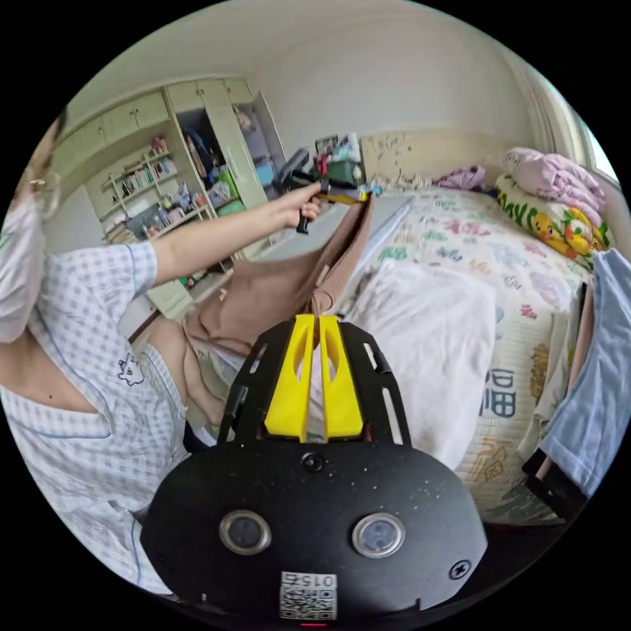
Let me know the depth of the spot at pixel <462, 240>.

It's 0.75 m away.

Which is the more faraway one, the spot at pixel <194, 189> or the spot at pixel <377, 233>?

The spot at pixel <194, 189> is more distant.

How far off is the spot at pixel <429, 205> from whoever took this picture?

1.28 m.

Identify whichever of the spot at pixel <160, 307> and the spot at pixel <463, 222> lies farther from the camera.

I'd go with the spot at pixel <160, 307>.

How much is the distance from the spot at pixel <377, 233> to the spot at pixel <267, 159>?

About 3.92 m apart.

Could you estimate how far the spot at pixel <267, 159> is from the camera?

3.07 m from the camera.

